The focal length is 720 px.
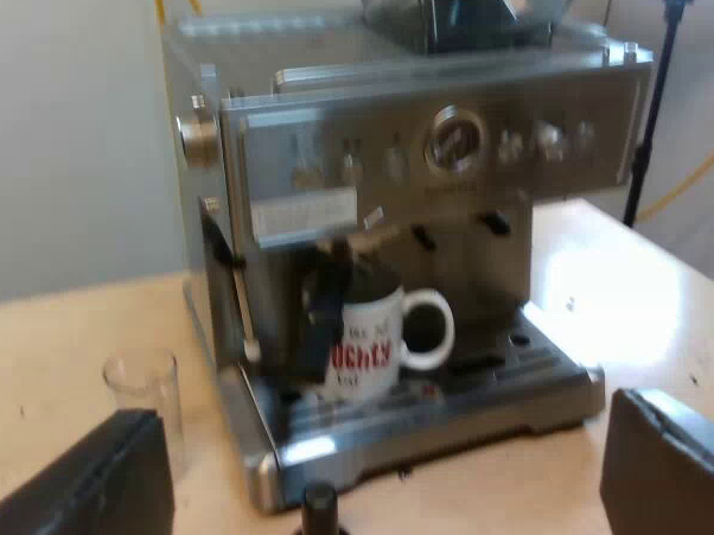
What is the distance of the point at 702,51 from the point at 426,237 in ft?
4.115

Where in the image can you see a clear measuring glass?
[146,396]

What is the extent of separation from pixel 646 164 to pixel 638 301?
0.684 meters

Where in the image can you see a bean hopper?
(460, 13)

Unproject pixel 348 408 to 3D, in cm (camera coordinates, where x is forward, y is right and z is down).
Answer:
(57.4, -0.7, 11.3)

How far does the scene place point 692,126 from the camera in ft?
5.234

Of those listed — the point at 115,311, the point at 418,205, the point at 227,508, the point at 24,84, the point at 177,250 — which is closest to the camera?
the point at 418,205

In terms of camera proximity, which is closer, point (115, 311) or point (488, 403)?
point (488, 403)

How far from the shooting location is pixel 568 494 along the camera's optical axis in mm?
572

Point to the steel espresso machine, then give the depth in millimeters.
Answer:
[413,153], 462 millimeters

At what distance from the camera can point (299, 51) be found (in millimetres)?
524

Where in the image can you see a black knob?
[320,521]

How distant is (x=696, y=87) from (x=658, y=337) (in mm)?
1011

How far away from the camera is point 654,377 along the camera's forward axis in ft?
2.306

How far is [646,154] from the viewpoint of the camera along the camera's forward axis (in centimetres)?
140.1

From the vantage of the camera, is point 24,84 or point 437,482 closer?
point 437,482

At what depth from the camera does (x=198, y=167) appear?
495 millimetres

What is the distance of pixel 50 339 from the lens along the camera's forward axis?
2.448 feet

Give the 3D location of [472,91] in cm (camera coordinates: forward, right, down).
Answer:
(45.9, 7.3, -11.1)

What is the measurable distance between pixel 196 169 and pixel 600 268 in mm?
553

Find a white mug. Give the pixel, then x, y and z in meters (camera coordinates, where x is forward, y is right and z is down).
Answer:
(375, 343), at (0.552, 0.014, 0.059)

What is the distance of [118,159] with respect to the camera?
111.6cm
